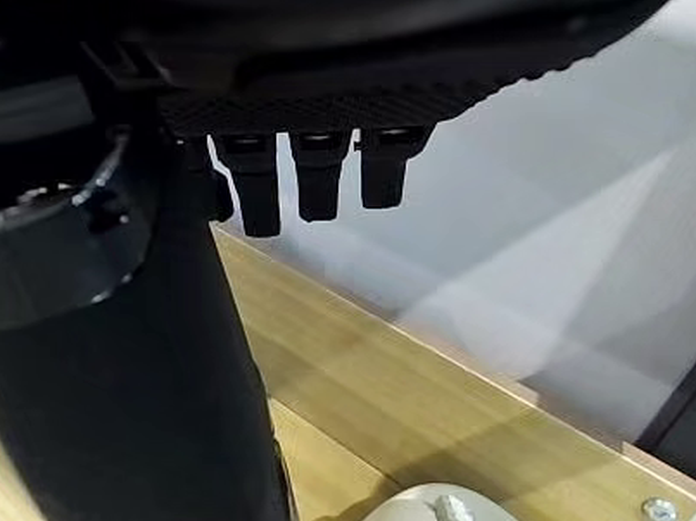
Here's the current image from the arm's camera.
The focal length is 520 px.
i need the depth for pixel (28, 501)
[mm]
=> 236 mm
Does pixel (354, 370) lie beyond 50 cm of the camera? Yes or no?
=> no
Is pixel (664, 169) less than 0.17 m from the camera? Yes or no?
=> no
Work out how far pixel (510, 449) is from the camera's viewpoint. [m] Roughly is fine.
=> 0.27 m
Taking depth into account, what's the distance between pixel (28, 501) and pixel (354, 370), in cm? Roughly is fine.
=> 18 cm
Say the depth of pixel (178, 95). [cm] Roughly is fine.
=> 6 cm
